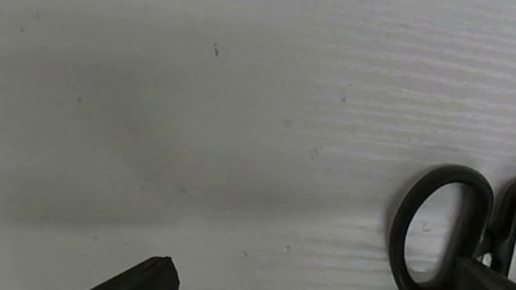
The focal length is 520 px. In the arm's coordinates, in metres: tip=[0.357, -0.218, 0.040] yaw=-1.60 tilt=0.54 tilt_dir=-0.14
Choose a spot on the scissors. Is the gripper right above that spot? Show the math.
Scissors: at (485, 231)
Where the gripper would land: (311, 236)
Error right in the picture ≈ 0.057 m
Error up in the picture ≈ 0.002 m
Picture right, in the arm's axes = (cos(yaw), sin(yaw)) = (cos(-1.60), sin(-1.60)) = (-0.029, -1.000)
Picture up, in the arm's axes = (-sin(yaw), cos(yaw)) = (1.000, -0.029)
Move = error right * picture right + error up * picture up = 0.057 * (-0.029, -1.000) + 0.002 * (1.000, -0.029) = (0.000, -0.057) m
New position = tip + move = (0.357, -0.218) + (0.000, -0.057) = (0.357, -0.275) m
Distance to move = sqrt(0.000^2 + (-0.057)^2) = 0.057 m
Lined up (within 0.02 m)? 0.057 >= 0.02, so no
